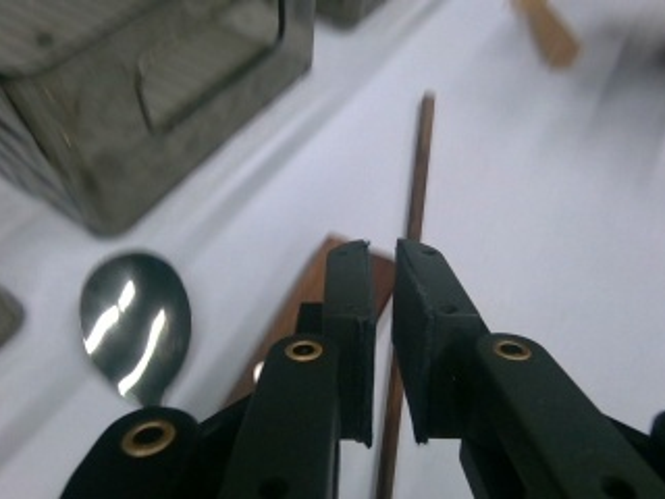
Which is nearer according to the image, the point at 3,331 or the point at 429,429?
the point at 429,429

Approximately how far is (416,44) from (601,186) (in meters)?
0.14

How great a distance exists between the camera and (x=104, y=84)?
13.9 centimetres

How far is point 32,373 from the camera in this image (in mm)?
150

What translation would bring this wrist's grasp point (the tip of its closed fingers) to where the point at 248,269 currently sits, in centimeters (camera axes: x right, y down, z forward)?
(-4.5, 0.1, 6.7)

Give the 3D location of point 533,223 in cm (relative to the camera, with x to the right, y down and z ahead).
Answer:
(9.2, -1.2, 20.4)

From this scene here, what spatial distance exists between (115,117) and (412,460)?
148mm

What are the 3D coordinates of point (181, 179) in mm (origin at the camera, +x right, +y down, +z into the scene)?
(-66, -30, 197)

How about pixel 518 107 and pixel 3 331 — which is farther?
pixel 518 107

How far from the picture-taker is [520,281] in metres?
0.19

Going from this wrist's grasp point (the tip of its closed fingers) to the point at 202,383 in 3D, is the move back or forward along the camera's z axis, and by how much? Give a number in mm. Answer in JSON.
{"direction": "forward", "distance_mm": 40}

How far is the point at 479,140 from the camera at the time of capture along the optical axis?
23.3 cm

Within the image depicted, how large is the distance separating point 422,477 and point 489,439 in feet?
0.29

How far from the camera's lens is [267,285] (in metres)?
0.17

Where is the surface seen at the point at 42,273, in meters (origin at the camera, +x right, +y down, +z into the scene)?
(-0.110, 0.009, 0.170)

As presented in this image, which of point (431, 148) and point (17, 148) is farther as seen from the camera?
point (431, 148)

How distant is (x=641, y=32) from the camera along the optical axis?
0.31 m

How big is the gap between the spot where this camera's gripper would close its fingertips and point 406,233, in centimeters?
8.7

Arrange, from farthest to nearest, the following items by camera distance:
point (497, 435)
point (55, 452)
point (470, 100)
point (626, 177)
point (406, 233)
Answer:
point (470, 100) > point (626, 177) > point (406, 233) > point (55, 452) > point (497, 435)

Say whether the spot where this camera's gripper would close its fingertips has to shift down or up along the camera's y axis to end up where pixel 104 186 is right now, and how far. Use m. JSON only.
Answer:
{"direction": "up", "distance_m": 0.029}

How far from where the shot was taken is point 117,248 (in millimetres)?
179

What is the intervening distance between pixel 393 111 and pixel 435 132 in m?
0.03

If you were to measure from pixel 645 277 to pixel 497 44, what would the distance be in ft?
0.57

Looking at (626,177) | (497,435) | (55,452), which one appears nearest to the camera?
(497,435)

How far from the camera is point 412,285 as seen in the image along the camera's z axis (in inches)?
3.39

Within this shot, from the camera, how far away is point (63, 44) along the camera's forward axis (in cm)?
12.5

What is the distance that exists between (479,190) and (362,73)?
10.0 cm
